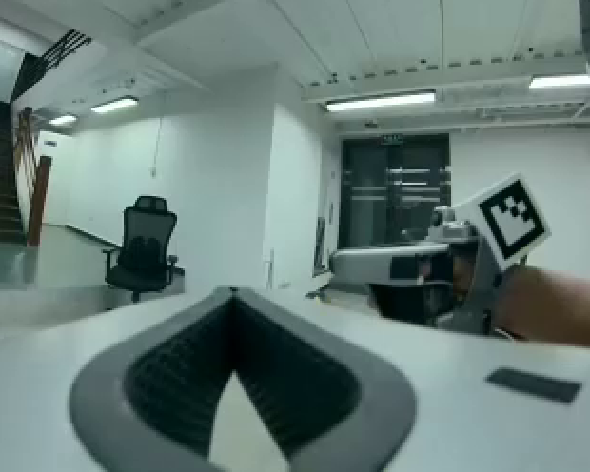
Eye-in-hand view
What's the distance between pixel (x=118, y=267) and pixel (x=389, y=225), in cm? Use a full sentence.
Pixel (x=118, y=267) and pixel (x=389, y=225) sit about 414 cm from each other.
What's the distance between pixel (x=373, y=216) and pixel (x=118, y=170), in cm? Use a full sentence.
Pixel (x=373, y=216) and pixel (x=118, y=170) sit about 438 cm from each other.
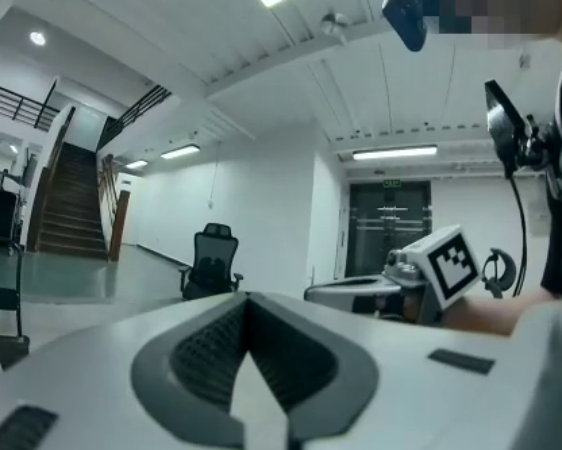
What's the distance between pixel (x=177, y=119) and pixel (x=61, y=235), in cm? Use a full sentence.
Pixel (x=177, y=119) and pixel (x=61, y=235) sit about 282 cm from each other.
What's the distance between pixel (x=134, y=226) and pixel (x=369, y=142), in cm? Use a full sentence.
Pixel (x=134, y=226) and pixel (x=369, y=142) sit about 591 cm from each other.
